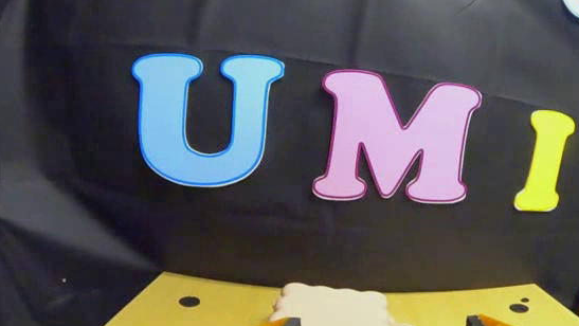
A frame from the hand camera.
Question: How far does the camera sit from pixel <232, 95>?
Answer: 26.7 in

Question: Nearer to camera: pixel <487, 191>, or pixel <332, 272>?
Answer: Pixel <487, 191>

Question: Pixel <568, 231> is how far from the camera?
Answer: 26.6 in

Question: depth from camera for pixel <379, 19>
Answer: 25.4 in

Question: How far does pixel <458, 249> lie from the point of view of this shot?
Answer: 28.8 in

